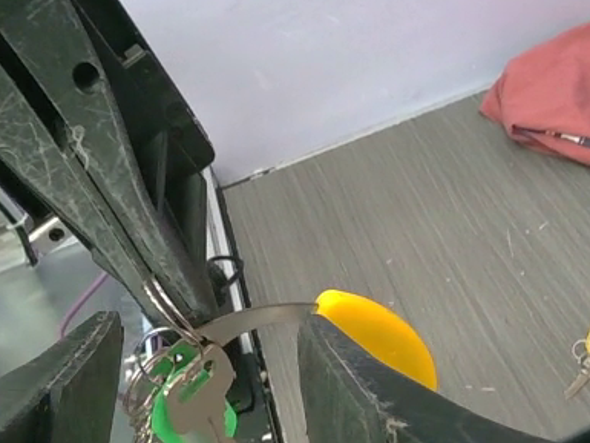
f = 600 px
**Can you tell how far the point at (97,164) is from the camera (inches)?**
6.5 inches

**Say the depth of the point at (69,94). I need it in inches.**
6.6 inches

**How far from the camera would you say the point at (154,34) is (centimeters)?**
74.3 centimeters

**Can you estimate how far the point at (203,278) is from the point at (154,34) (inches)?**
25.0 inches

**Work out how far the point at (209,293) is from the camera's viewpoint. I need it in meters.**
0.171 meters

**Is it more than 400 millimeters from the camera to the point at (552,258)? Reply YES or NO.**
YES

